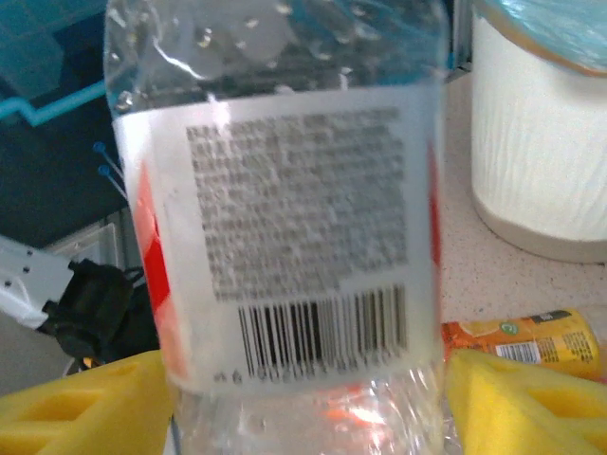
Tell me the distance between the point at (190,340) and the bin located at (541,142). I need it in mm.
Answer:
356 mm
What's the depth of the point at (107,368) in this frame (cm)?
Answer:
8.0 cm
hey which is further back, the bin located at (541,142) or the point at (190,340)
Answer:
the bin located at (541,142)
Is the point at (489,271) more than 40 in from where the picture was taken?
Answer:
no
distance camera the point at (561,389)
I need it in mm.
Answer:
70 mm
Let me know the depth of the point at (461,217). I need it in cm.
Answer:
49.1 cm
